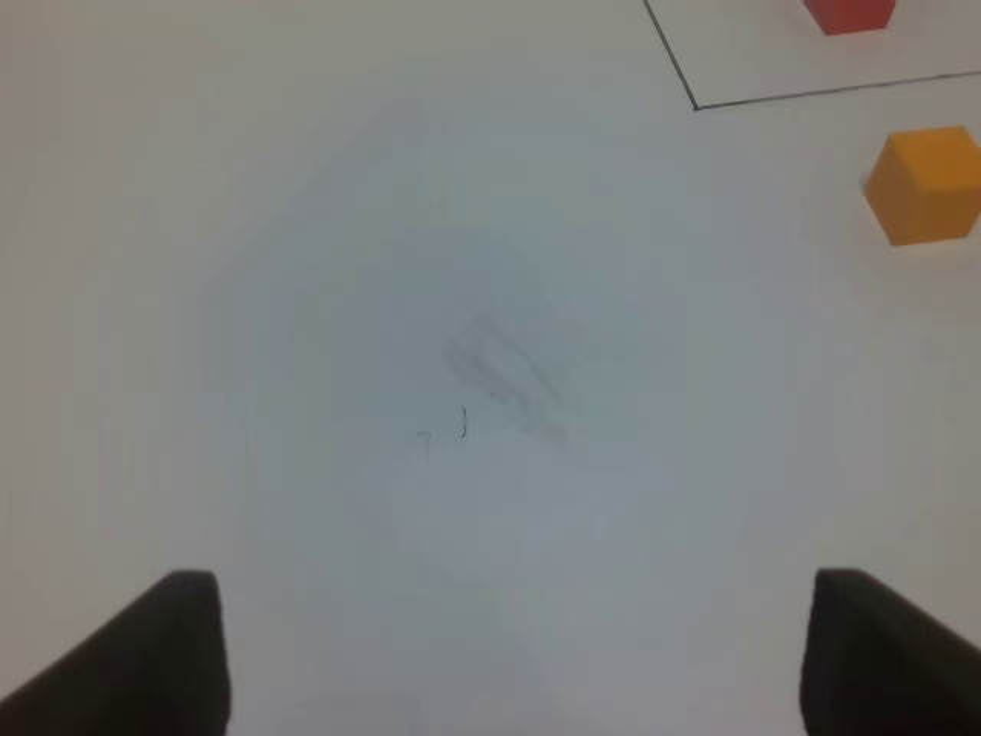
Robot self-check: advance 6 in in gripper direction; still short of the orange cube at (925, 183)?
yes

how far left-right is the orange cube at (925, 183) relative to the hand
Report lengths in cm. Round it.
right: 20

